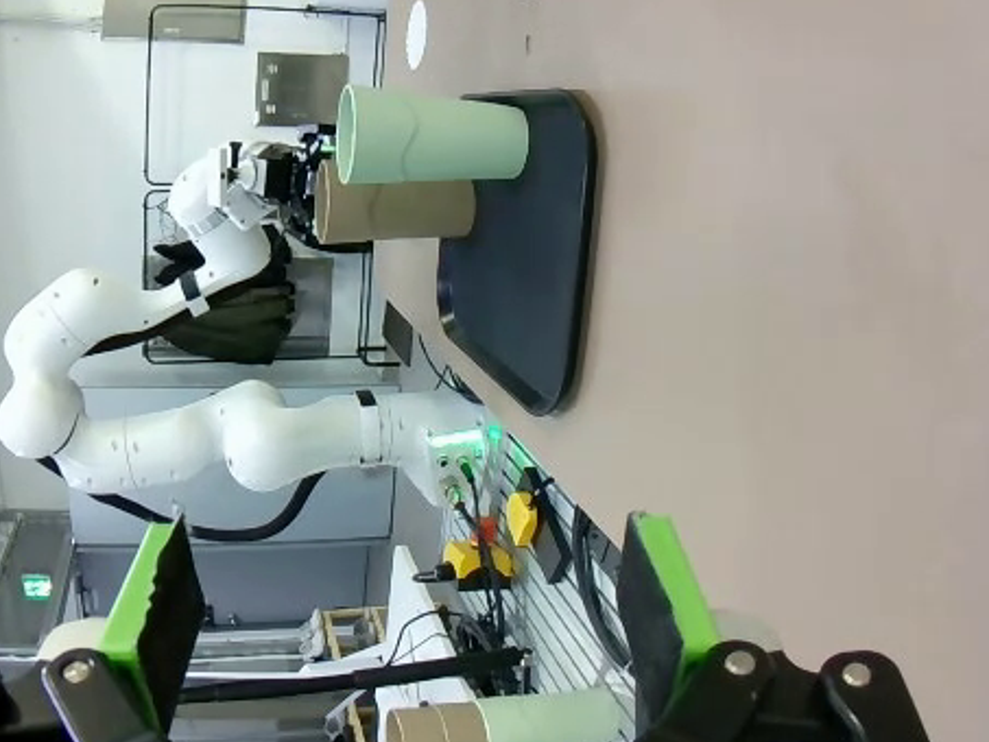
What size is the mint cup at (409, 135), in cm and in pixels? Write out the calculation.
True size ≈ 16.9 cm
Opposite edges: (337, 135), (527, 135)
Size in the image = 527 − 337 = 190 px
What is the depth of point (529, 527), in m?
0.96
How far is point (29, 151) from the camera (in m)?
4.03
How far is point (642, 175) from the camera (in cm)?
49.5
